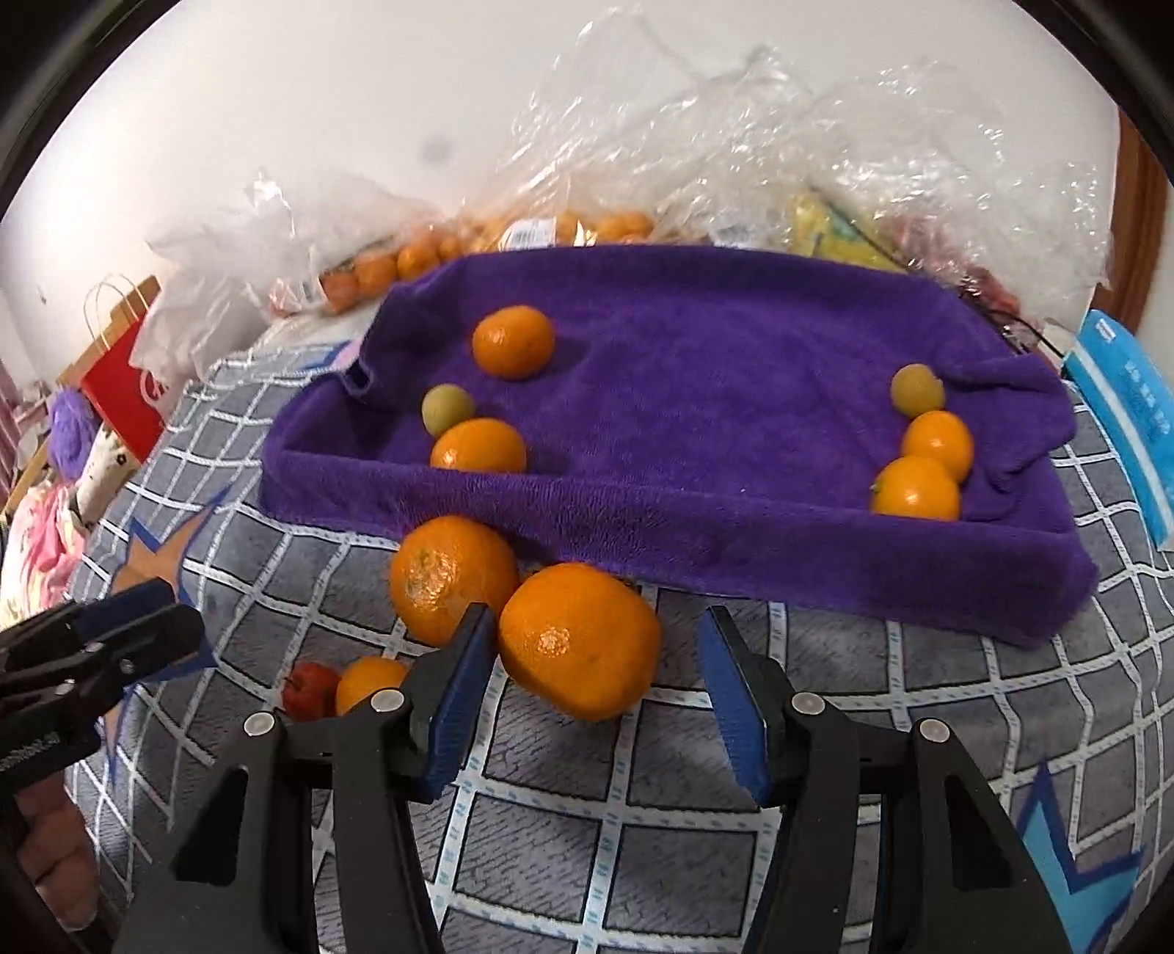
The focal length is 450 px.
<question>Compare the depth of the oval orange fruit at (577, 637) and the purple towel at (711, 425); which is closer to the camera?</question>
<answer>the oval orange fruit</answer>
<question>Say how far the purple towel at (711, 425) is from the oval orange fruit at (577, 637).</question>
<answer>approximately 11.8 cm</answer>
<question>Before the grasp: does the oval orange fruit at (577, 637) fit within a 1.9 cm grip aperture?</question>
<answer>no</answer>
